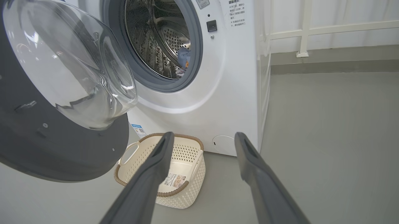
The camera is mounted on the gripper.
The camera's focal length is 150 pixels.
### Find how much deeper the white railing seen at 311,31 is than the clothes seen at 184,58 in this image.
12.2 inches

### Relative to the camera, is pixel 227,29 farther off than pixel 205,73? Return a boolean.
false

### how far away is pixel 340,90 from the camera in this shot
28.7 inches

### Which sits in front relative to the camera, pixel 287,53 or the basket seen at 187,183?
the basket seen at 187,183

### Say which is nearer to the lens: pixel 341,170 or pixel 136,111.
pixel 341,170

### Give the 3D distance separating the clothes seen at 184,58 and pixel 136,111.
11.3 inches

